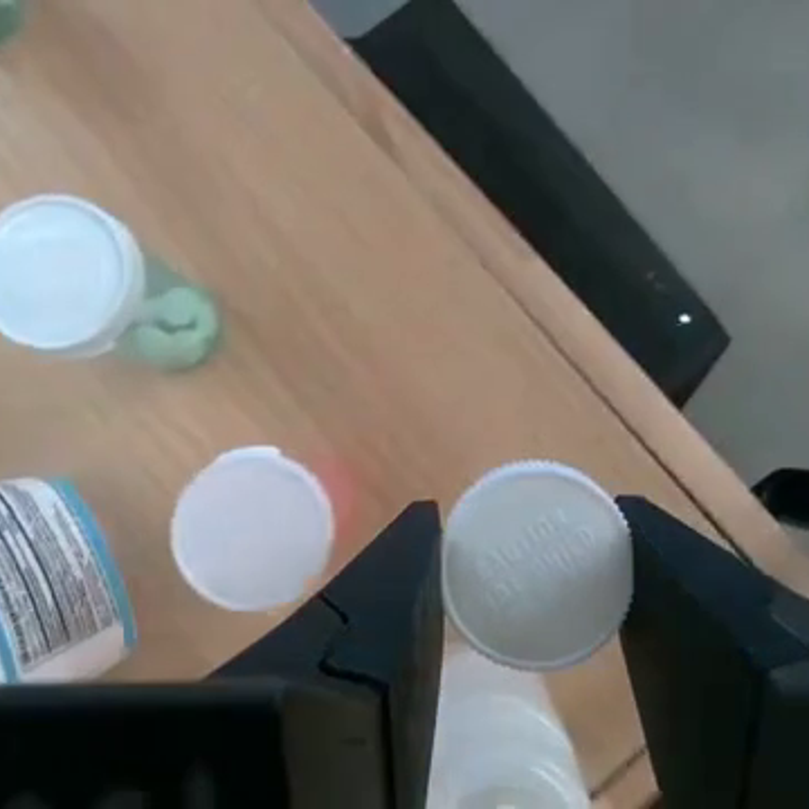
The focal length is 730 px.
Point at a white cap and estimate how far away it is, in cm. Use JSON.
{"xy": [255, 506], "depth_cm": 12.0}
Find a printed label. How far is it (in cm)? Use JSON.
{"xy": [21, 526], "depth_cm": 14.5}
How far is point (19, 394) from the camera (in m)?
0.18
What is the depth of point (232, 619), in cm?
17.8
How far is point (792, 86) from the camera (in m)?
1.21
